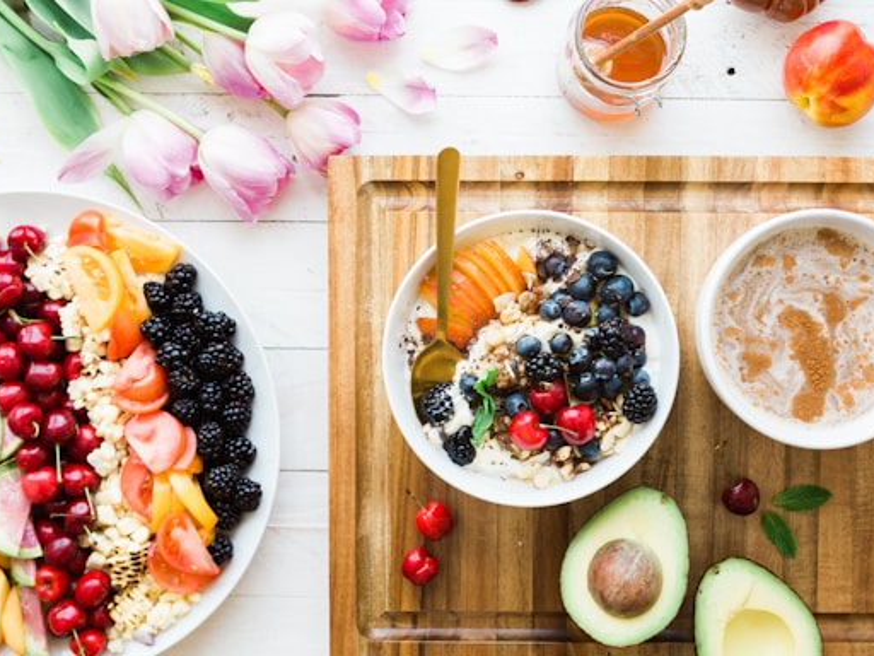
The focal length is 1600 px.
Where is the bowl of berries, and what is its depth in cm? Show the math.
Position in the image: (536, 361)
Edge pixels: (475, 494), (594, 224)
Size in the image = √((594 - 475)² + (494 - 224)²) = 295 px
True size ≈ 16.2 cm
Distance from the camera = focal length · true size / size in the image = 1600 · 16.2 / 295 = 87.9 cm
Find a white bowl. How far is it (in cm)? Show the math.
Position in the image: (519, 487)
Edge pixels: (403, 433), (666, 299)
Size in the image = √((666 - 403)² + (433 - 299)²) = 295 px
True size ≈ 16.1 cm
Distance from the camera = focal length · true size / size in the image = 1600 · 16.1 / 295 = 87.3 cm
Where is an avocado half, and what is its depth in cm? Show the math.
Position in the image: (627, 569)
Edge pixels: (598, 641), (658, 491)
Size in the image = √((658 - 598)² + (641 - 491)²) = 162 px
True size ≈ 8.7 cm
Distance from the camera = focal length · true size / size in the image = 1600 · 8.7 / 162 = 85.9 cm
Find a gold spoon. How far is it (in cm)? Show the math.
Position in the image: (444, 236)
Edge pixels: (417, 402), (451, 149)
Size in the image = √((451 - 417)² + (402 - 149)²) = 255 px
True size ≈ 14.0 cm
Distance from the camera = focal length · true size / size in the image = 1600 · 14.0 / 255 = 87.8 cm
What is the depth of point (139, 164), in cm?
97.0
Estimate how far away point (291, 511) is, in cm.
101.1
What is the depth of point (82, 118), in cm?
99.7
